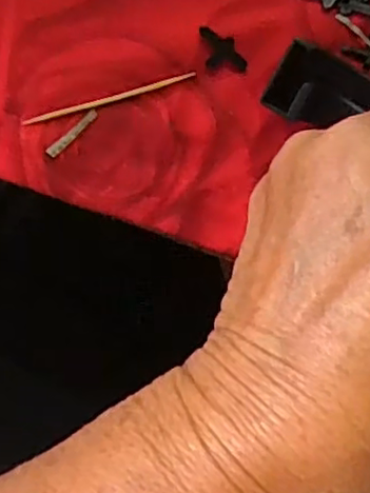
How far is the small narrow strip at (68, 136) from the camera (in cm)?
24.1
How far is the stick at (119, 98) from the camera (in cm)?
24.3
